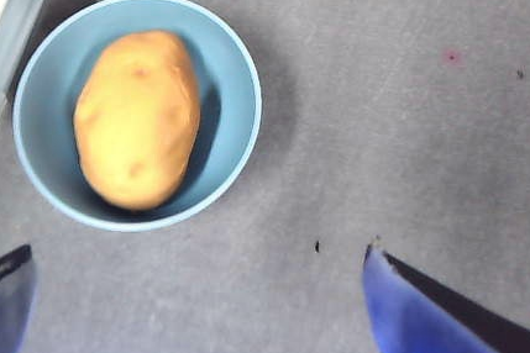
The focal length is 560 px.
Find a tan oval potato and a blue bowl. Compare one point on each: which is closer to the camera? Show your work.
Tan oval potato: at (136, 110), depth: about 26.6 cm
Blue bowl: at (59, 67), depth: about 29.6 cm
Depths: 26.6 < 29.6
Closer: tan oval potato
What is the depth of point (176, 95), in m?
0.27
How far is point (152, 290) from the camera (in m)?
0.30
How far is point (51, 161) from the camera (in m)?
0.28
